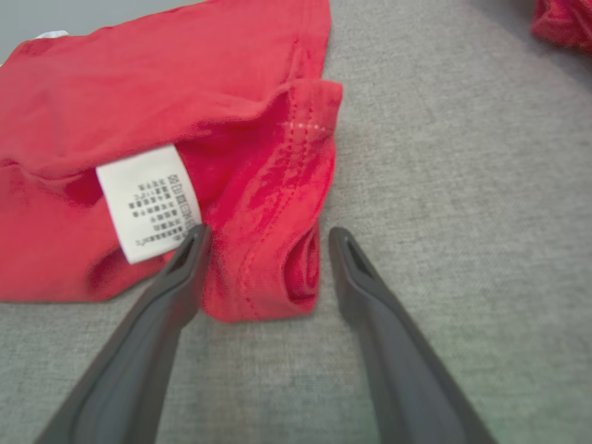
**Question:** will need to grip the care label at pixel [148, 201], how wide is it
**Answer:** 27 millimetres.

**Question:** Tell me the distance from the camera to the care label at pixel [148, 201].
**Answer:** 94 millimetres.

